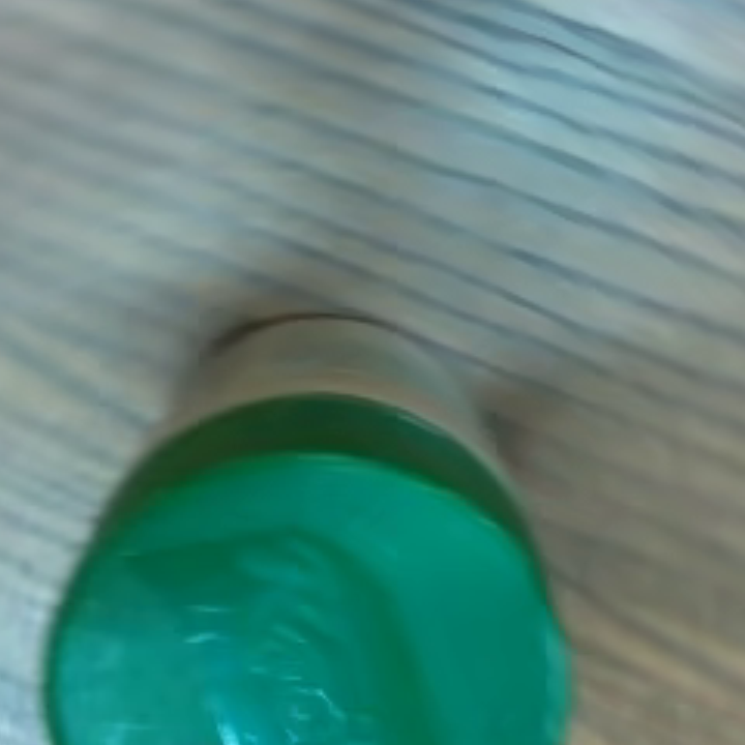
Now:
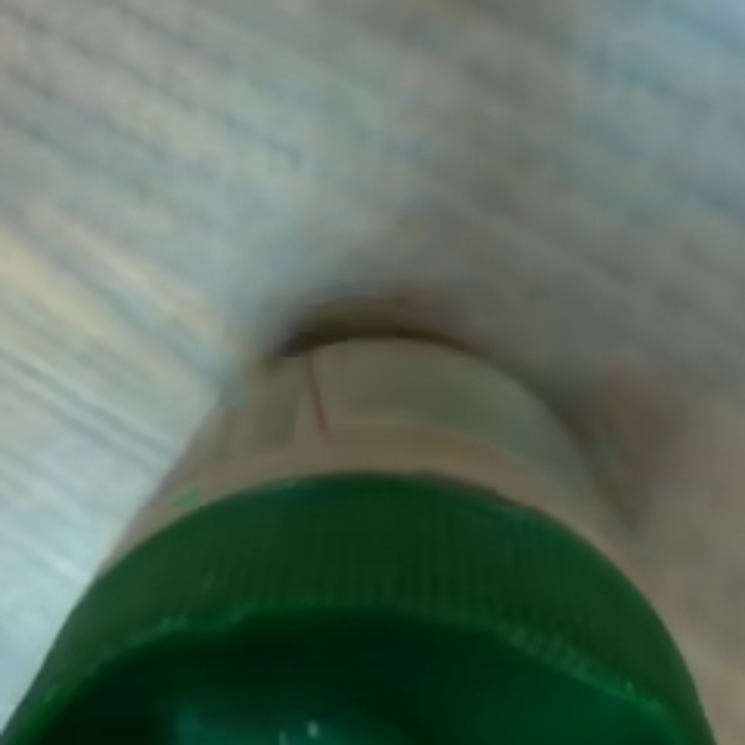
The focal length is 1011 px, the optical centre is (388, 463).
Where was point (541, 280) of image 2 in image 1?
[402, 333]
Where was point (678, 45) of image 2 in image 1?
[477, 150]
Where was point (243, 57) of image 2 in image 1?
[154, 191]
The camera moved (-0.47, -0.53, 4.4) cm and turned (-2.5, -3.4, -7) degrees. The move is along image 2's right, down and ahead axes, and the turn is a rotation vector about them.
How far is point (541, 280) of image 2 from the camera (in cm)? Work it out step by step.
Match in image 1: (402, 333)
Lens distortion: small
Without the rotation = (402, 333) rotated by (2.5, 3.4, 7) degrees = (481, 294)
Parallax in x = 481 - 541 = -60 px
Pixels from centre = 481 - 388 = 93 px
Depth = (focal length * move right - pixels from centre * move ahead) / parallax = (1011 * (-0.47) - 93 * 4.4) / (-60) = (-475.17 - 409.2) / (-60) = -884.37 / (-60) = 14.7 cm
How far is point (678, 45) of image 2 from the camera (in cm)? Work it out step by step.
Match in image 1: (477, 150)
Lens distortion: small
Without the rotation = (477, 150) rotated by (2.5, 3.4, 7) degrees = (581, 116)
Parallax in x = 581 - 678 = -97 px
Pixels from centre = 581 - 388 = 193 px
Depth = (focal length * move right - pixels from centre * move ahead) / parallax = (1011 * (-0.47) - 193 * 4.4) / (-97) = (-475.17 - 849.2) / (-97) = -1324.37 / (-97) = 13.7 cm
